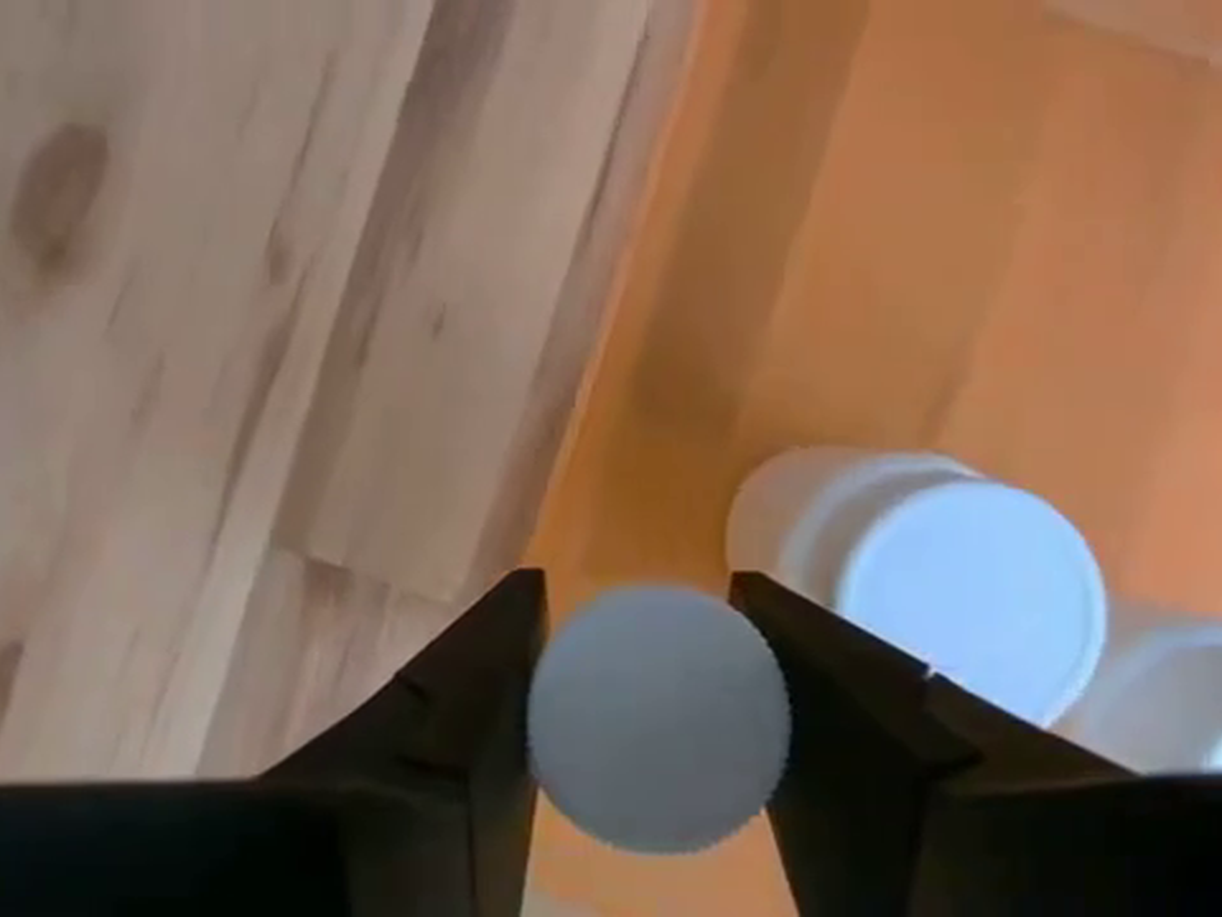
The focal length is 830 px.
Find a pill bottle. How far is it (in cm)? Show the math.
Pixel: (658, 717)
Edge pixels: (659, 587), (659, 854)
Apparent size = 854 - 587 = 267 px
Physical size ≈ 2.5 cm
Depth = focal length × physical size / apparent size = 830 × 2.5 / 267 = 7.8 cm
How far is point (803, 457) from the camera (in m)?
0.160
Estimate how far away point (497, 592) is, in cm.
10.0
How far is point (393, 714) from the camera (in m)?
0.068
